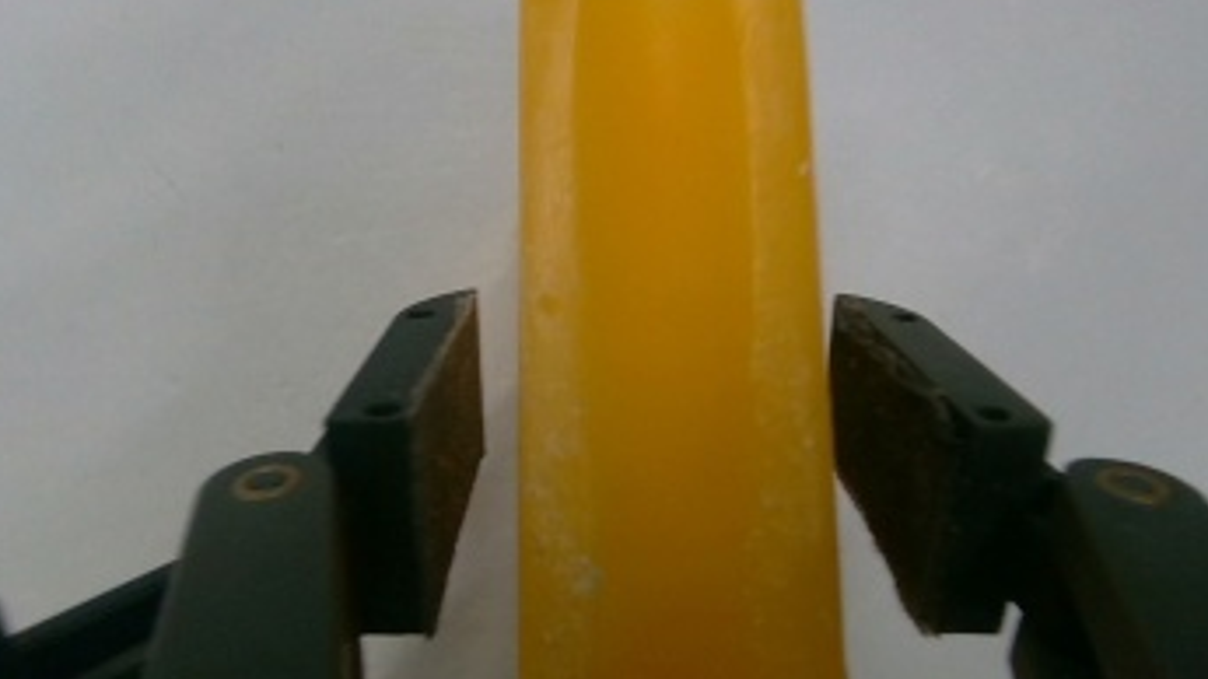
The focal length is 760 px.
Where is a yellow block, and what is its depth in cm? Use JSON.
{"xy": [681, 631], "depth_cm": 6.8}
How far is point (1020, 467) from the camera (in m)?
0.073
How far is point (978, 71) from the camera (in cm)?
15.6
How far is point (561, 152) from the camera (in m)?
0.074
